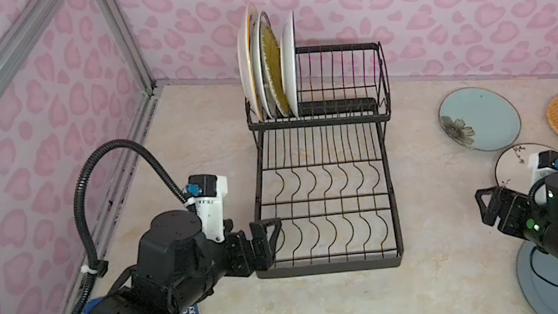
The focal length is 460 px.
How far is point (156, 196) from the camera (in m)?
1.014
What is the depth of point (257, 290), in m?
0.877
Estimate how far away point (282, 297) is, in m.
0.870
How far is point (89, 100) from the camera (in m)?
1.018
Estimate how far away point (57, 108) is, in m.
0.905
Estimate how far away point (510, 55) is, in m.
1.207
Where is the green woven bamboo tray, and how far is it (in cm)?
(271, 55), 77.7 cm
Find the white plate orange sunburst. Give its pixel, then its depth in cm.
(259, 80), 76.0 cm
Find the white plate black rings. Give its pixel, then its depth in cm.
(288, 53), 78.3 cm
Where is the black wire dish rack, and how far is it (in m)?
(323, 179), 1.023 m
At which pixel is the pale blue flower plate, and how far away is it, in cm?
(479, 116), 113.6 cm
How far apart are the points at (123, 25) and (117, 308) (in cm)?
79.9
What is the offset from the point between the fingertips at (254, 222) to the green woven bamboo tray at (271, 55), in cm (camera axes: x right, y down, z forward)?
1.7, -27.1, 6.0
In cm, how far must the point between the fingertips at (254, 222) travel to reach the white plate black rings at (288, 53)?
28.6
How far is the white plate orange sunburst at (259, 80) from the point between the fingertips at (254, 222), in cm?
23.1
